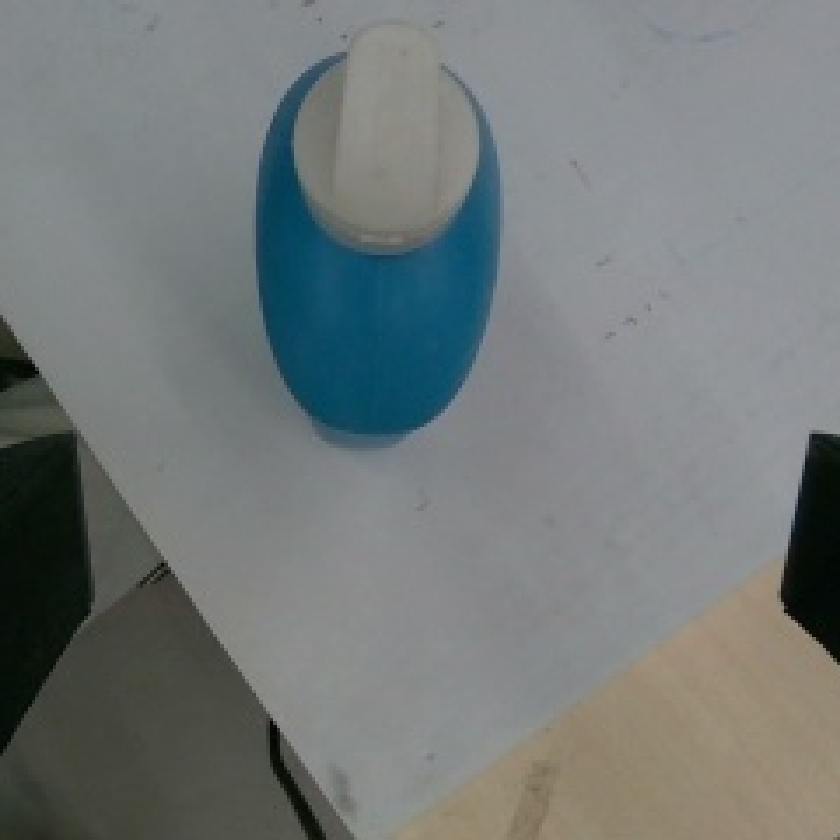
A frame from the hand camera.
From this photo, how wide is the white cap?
about 0.03 metres
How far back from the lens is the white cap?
about 0.12 metres
